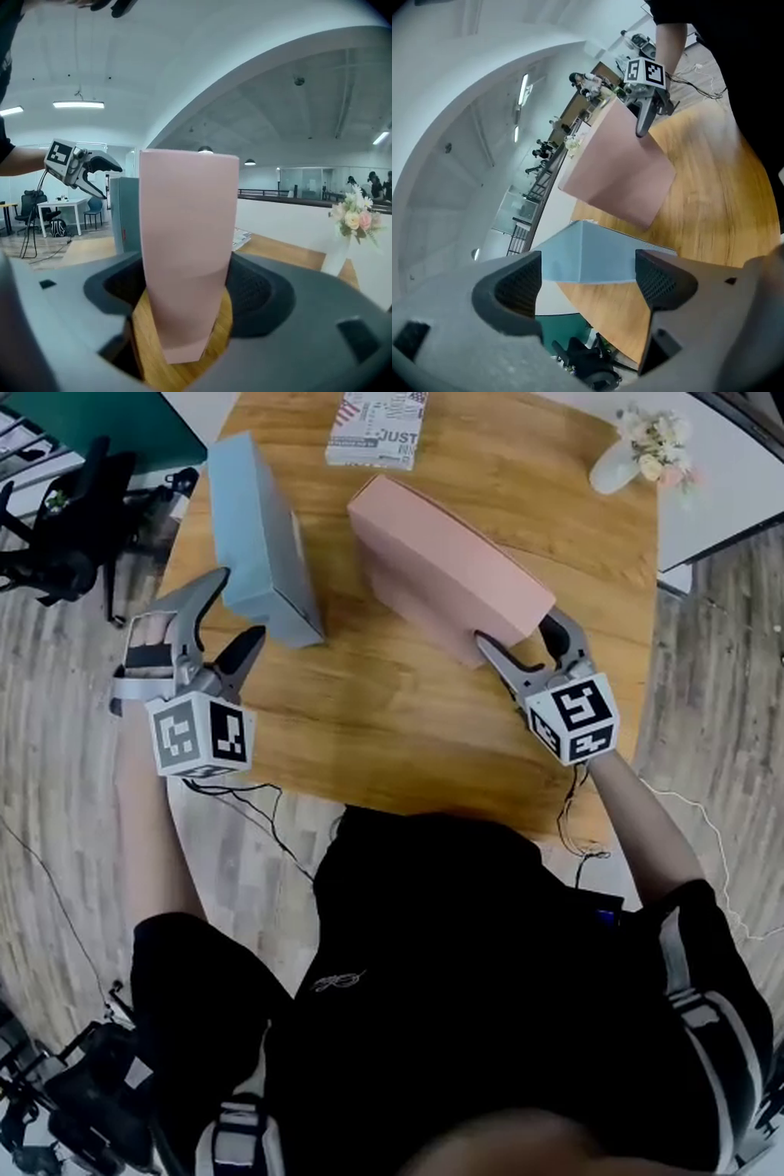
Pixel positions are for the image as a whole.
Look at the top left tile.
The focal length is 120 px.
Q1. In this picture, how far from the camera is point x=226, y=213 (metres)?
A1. 0.072 m

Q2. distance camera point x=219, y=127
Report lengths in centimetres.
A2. 425.0 cm

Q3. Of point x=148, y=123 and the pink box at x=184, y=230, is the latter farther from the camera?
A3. no

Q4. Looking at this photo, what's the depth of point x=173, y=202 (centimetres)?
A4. 6.4 cm

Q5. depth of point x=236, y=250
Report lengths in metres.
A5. 0.513 m

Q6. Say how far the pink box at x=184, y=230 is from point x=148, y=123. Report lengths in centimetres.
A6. 371.4 cm

